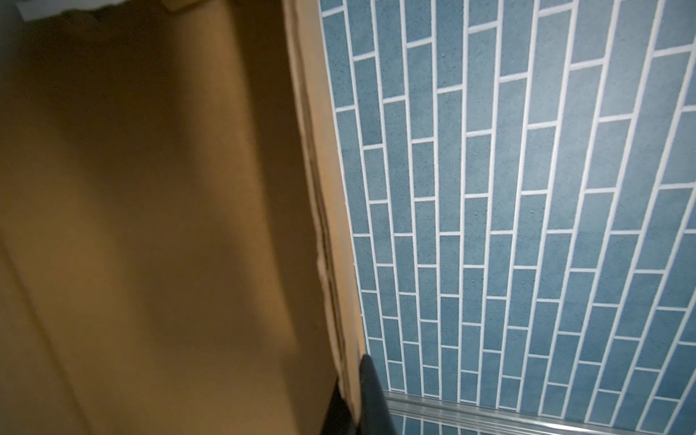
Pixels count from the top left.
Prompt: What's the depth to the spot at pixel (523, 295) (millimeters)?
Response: 450 mm

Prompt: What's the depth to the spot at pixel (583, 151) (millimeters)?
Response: 349 mm

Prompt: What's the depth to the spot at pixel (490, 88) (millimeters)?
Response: 351 mm

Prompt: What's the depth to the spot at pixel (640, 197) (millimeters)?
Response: 351 mm

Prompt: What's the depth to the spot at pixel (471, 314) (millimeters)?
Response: 492 mm

